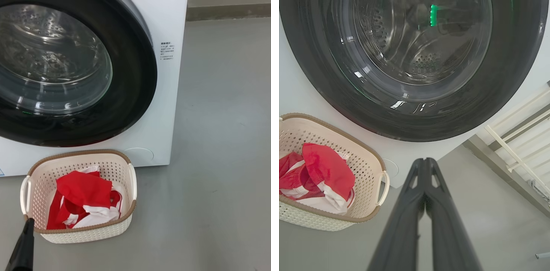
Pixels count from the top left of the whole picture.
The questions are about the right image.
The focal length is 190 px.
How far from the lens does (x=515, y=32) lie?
31.7cm

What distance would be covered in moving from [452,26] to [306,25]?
276mm

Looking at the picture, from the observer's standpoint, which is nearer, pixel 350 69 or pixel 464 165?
pixel 350 69

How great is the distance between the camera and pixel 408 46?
0.422m

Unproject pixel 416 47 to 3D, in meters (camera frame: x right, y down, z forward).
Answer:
(0.005, -0.203, 0.419)

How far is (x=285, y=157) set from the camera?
46.6cm

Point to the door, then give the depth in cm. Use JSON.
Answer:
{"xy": [415, 49], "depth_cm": 42.3}

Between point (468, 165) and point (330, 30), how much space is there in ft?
3.834

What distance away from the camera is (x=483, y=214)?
1.042 meters

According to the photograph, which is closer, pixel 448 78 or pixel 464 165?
pixel 448 78

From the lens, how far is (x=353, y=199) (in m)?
0.506

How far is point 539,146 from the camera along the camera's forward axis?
160.5cm

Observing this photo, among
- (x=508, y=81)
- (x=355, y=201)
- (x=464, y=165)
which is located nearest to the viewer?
(x=508, y=81)

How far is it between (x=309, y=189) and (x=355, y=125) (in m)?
0.185

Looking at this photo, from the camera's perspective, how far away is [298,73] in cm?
43.0

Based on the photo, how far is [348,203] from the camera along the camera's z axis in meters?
0.487

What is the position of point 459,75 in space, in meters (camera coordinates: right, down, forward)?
(0.100, -0.134, 0.406)

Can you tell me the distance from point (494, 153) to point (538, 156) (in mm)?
440
